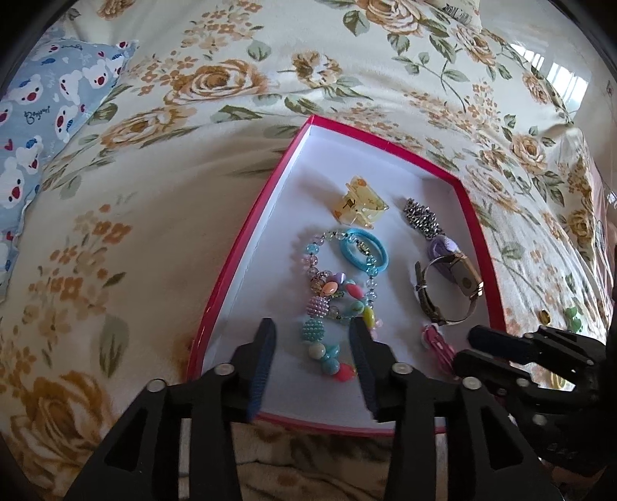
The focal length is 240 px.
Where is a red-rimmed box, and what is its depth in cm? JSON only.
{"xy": [262, 279], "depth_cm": 15.0}
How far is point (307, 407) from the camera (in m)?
0.12
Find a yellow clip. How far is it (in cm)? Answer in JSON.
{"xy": [361, 207], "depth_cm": 18.3}
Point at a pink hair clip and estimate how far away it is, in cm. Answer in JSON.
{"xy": [431, 338], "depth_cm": 14.5}
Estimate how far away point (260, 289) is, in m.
0.15
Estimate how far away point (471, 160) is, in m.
0.36
